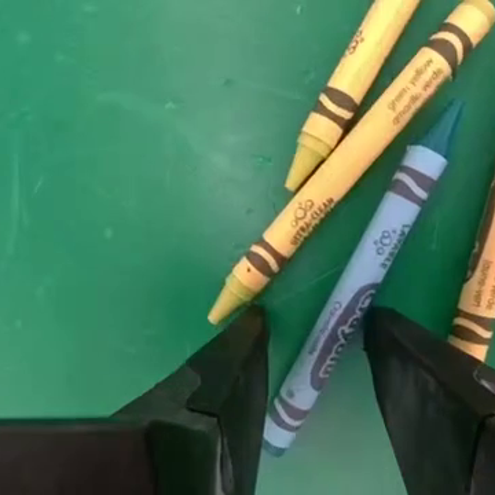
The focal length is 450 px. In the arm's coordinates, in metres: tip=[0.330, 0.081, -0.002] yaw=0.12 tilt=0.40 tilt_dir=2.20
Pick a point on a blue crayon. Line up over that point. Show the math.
Blue crayon: pixel (363, 297)
Where the gripper would land: (318, 329)
Error right in the picture ≈ 0.011 m
Error up in the picture ≈ 0.010 m
Picture right, in the arm's axes = (cos(yaw), sin(yaw)) = (cos(0.12), sin(0.12)) = (0.993, 0.120)
Picture up, in the arm's axes = (-sin(yaw), cos(yaw)) = (-0.120, 0.993)
Move = error right × picture right + error up × picture up = 0.011 × (0.993, 0.120) + 0.010 × (-0.120, 0.993) = (0.010, 0.011) m
Goal = tip + move = (0.330, 0.081) + (0.010, 0.011) = (0.340, 0.092) m
Distance to move = √(0.010² + 0.011²) = 0.015 m
Already lined up (within 0.02 m)? 0.015 < 0.02, so yes
